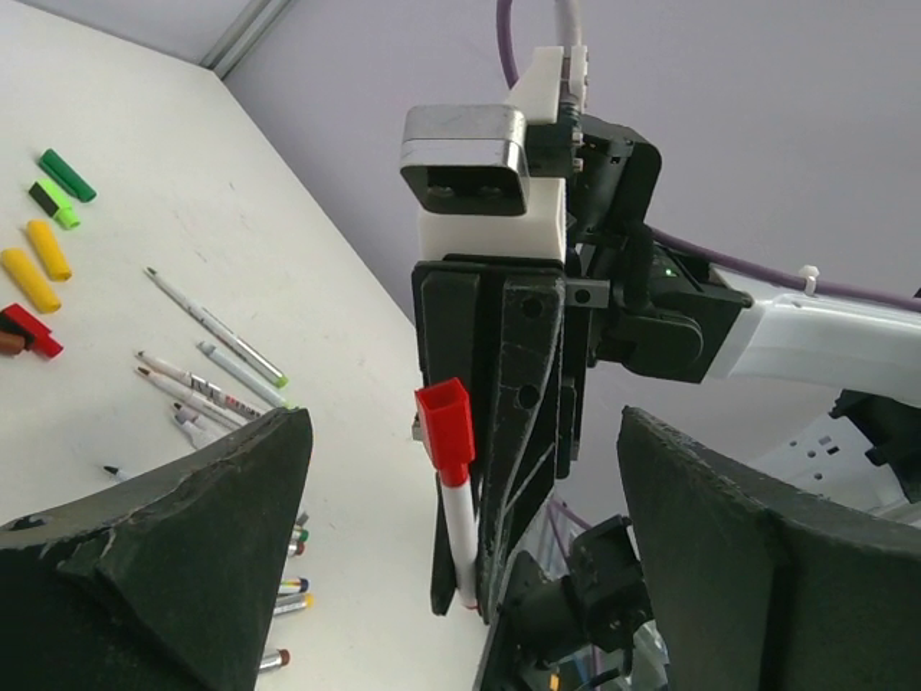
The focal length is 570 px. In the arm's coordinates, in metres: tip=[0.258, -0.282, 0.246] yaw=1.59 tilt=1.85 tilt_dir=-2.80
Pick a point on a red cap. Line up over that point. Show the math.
Red cap: at (442, 403)
Going straight down, the gripper lands: below the image
Gap right in the image ≈ -0.003 m
Gap up in the image ≈ 0.010 m
Image right, in the arm's axes = (cos(yaw), sin(yaw)) = (cos(1.59), sin(1.59)) = (-0.019, 1.000)
Image up, in the arm's axes = (-sin(yaw), cos(yaw)) = (-1.000, -0.019)
Move = gap right × image right + gap up × image up = -0.003 × (-0.019, 1.000) + 0.010 × (-1.000, -0.019) = (-0.010, -0.003) m
New position = tip + move = (0.258, -0.282) + (-0.010, -0.003) = (0.248, -0.285) m
Distance to move = √((-0.010)² + (-0.003)²) = 0.010 m
Lined up before the move (within 0.02 m)? 0.010 < 0.02, so yes
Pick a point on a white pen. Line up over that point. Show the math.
White pen: at (190, 380)
Going straight down, the gripper lands: below the image
Gap right in the image ≈ -0.052 m
Gap up in the image ≈ 0.208 m
Image right, in the arm's axes = (cos(yaw), sin(yaw)) = (cos(1.59), sin(1.59)) = (-0.019, 1.000)
Image up, in the arm's axes = (-sin(yaw), cos(yaw)) = (-1.000, -0.019)
Move = gap right × image right + gap up × image up = -0.052 × (-0.019, 1.000) + 0.208 × (-1.000, -0.019) = (-0.207, -0.056) m
New position = tip + move = (0.258, -0.282) + (-0.207, -0.056) = (0.051, -0.338) m
Distance to move = √((-0.207)² + (-0.056)²) = 0.214 m
Lined up before the move (within 0.02 m)? 0.214 ≥ 0.02, so no
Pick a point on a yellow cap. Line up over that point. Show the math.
Yellow cap: at (39, 233)
Going straight down, the gripper lands: below the image
Gap right in the image ≈ -0.181 m
Gap up in the image ≈ 0.221 m
Image right, in the arm's axes = (cos(yaw), sin(yaw)) = (cos(1.59), sin(1.59)) = (-0.019, 1.000)
Image up, in the arm's axes = (-sin(yaw), cos(yaw)) = (-1.000, -0.019)
Move = gap right × image right + gap up × image up = -0.181 × (-0.019, 1.000) + 0.221 × (-1.000, -0.019) = (-0.218, -0.185) m
New position = tip + move = (0.258, -0.282) + (-0.218, -0.185) = (0.040, -0.467) m
Distance to move = √((-0.218)² + (-0.185)²) = 0.286 m
Lined up before the move (within 0.02 m)? 0.286 ≥ 0.02, so no
